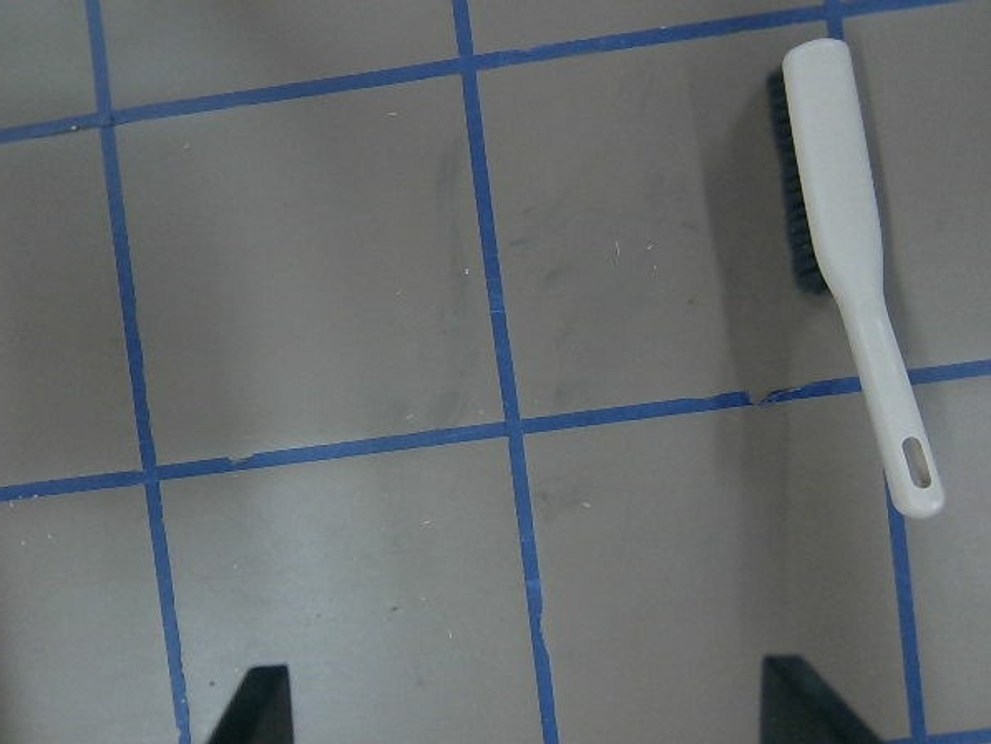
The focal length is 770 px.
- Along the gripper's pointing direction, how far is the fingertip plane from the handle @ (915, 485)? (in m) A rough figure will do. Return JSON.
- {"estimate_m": 0.25}
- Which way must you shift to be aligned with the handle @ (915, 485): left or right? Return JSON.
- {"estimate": "right"}
